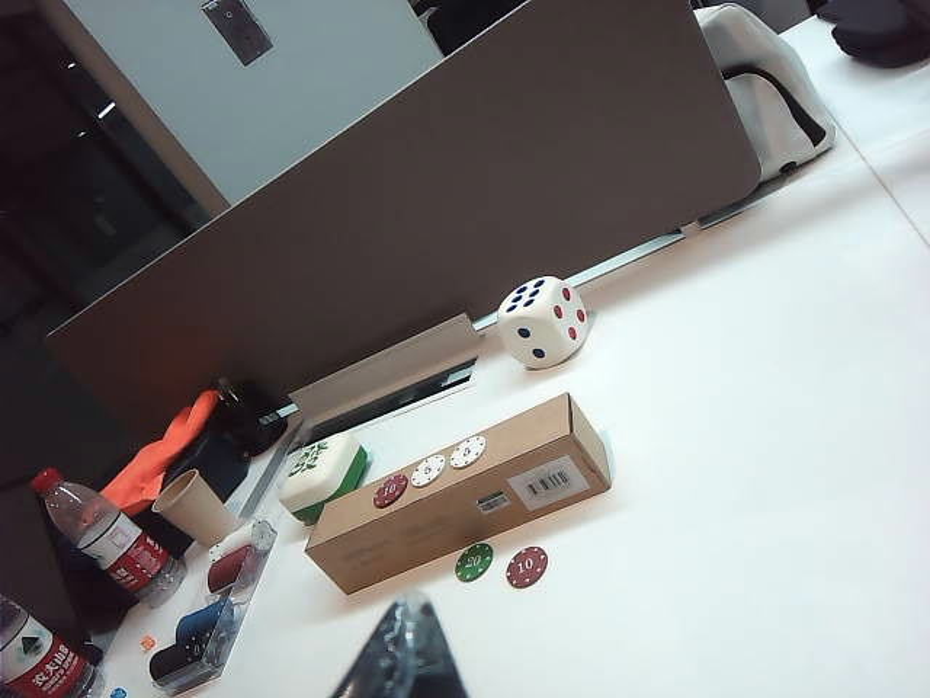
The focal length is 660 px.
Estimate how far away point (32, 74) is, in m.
2.896
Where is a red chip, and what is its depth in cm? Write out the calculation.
Position in the image: (528, 566)
Edges: (510, 583), (542, 551)
Span in pixels = √((542 − 510)² + (583 − 551)²) = 45 px
Actual span ≈ 3.6 cm
Depth = focal length × actual span ÷ span in pixels = 660 × 3.6 ÷ 45 = 52.8 cm
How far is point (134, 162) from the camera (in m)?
3.105
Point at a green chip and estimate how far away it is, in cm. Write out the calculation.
Position in the image: (472, 563)
Edges: (458, 578), (490, 546)
Span in pixels = √((490 − 458)² + (578 − 546)²) = 45 px
Actual span ≈ 3.9 cm
Depth = focal length × actual span ÷ span in pixels = 660 × 3.9 ÷ 45 = 57.2 cm
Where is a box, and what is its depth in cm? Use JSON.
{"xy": [541, 464], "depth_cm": 55.6}
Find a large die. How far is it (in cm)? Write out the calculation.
Position in the image: (544, 323)
Edges: (502, 342), (582, 303)
Span in pixels = √((582 − 502)² + (342 − 303)²) = 89 px
Actual span ≈ 10.6 cm
Depth = focal length × actual span ÷ span in pixels = 660 × 10.6 ÷ 89 = 78.6 cm
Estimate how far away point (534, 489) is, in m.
0.569
